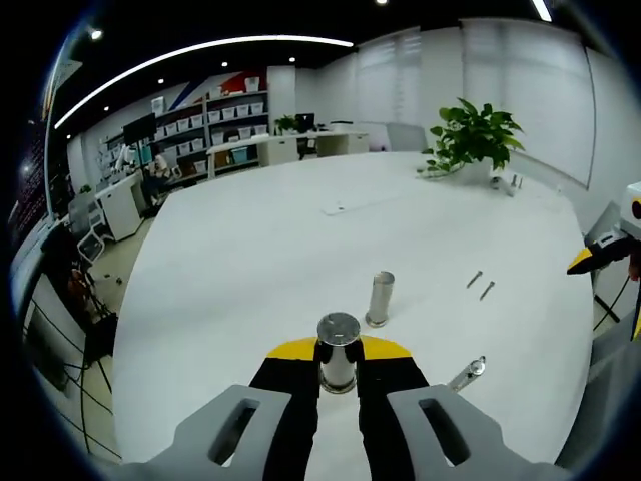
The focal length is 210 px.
Depth estimate for the surface at (x=404, y=116), please. Answer in meters. Tell me briefly. 2.73 meters.
From this vantage point, how far off is the surface at (x=174, y=135) in meters? Tell me briefly. 3.26 meters.
Tell me the distance from the camera to the surface at (x=220, y=85). Answer in meters. Tell me briefly. The camera is 3.33 meters from the surface at (x=220, y=85).
